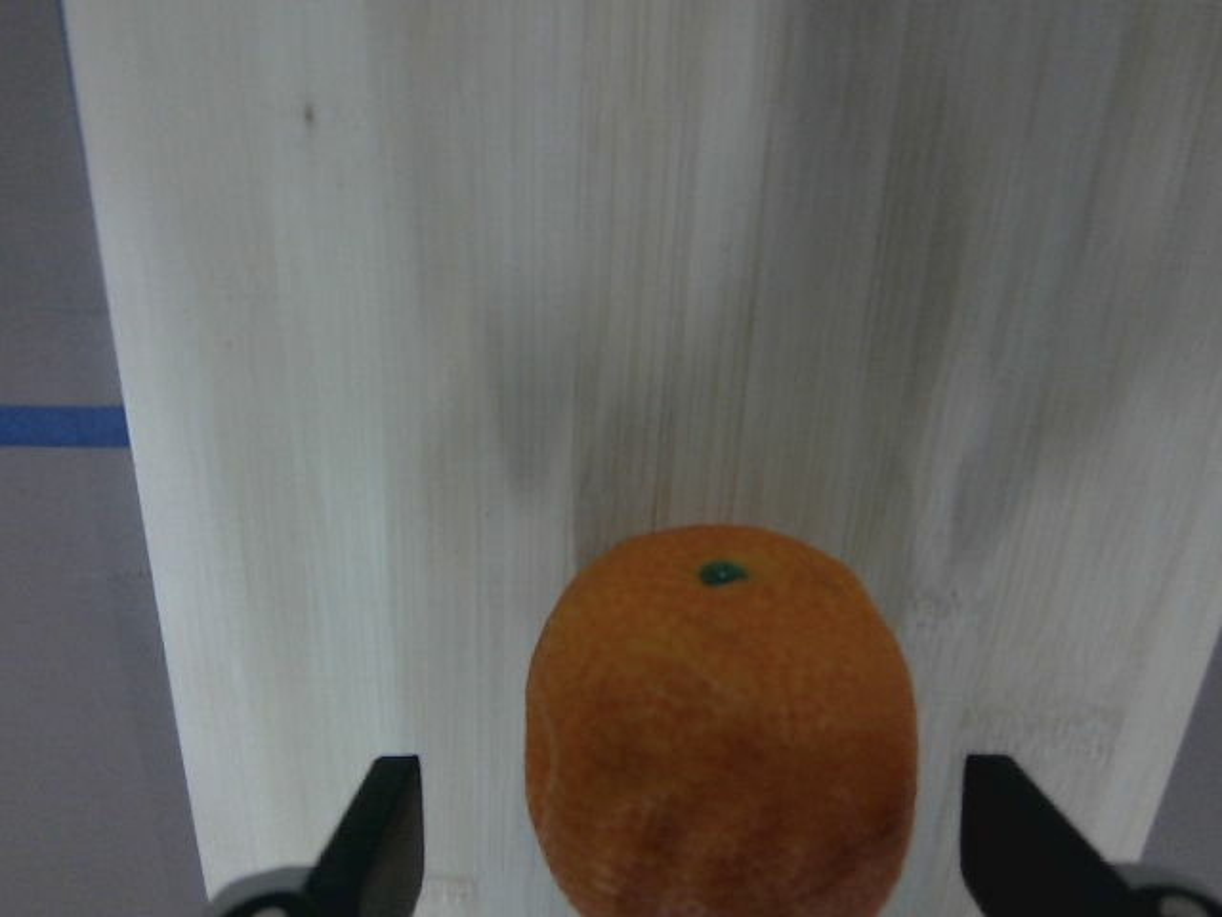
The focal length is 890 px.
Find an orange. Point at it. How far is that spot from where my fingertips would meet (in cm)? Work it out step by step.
Where the fingertips would meet: pixel (684, 779), depth ≈ 16.0 cm
Orange: pixel (720, 726), depth ≈ 13.3 cm
Forward = object depth − fingertip depth = 13.3 − 16.0 = -2.7 cm
Right of the fingertips ≈ 0.3 cm
Down from the fingertips ≈ -1.8 cm
Total distance = √(forward² + right² + down²) = √((-2.7)² + 0.3² + (-1.8)²) = 3.3 cm
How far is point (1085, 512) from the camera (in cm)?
19.0
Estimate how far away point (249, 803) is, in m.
0.222
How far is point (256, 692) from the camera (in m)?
0.210
